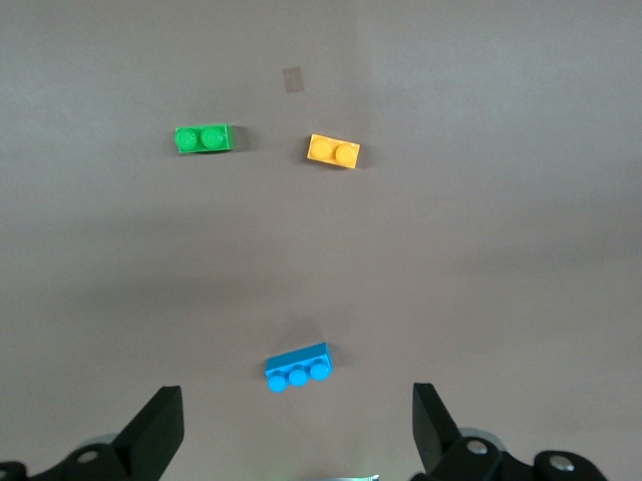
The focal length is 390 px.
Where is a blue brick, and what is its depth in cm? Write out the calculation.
Pixel: (298, 367)
Endpoints: (265, 377), (332, 358)
Apparent size = sqrt((332 - 265)^2 + (377 - 358)^2) = 70 px
Real size: about 10.1 cm
Distance from the camera = focal length * real size / apparent size = 390 * 10.1 / 70 = 56.3 cm
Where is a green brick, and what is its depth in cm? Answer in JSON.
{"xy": [202, 138], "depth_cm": 46.6}
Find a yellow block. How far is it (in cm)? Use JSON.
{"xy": [333, 150], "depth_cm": 49.3}
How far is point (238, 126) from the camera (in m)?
0.51
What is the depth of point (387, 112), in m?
0.52
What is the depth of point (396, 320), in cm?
59.0
